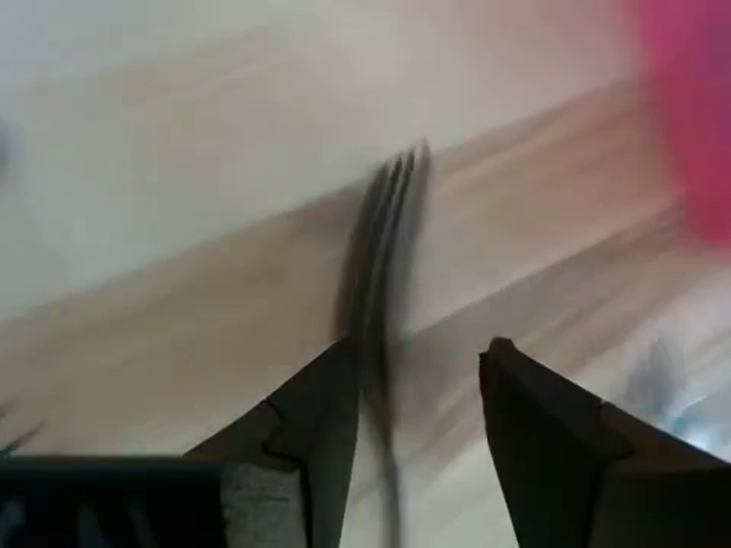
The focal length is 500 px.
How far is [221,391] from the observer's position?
0.367 ft

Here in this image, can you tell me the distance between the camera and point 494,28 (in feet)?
0.405

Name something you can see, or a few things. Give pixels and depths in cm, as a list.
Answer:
- dark fork (381, 229): 11.9 cm

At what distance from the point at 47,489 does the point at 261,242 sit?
0.265 ft

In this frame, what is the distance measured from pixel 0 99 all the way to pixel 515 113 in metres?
0.115

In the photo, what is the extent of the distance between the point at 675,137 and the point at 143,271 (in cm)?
14.8

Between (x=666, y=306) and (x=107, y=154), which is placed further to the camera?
(x=666, y=306)

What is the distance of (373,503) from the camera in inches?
4.86

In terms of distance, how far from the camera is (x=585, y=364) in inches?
5.42

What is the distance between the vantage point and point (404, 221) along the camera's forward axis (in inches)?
4.74

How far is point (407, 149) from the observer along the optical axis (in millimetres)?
119

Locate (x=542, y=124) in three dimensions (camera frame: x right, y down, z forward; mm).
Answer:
(47, -40, 129)

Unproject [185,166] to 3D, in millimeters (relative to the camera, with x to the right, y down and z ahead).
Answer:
(-39, -23, 106)

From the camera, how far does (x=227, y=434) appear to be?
0.064 meters

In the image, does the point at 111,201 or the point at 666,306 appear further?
the point at 666,306

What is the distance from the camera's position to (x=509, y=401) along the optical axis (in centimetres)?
8.4

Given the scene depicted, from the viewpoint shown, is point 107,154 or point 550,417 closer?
point 550,417

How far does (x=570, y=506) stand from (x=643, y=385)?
0.096 metres
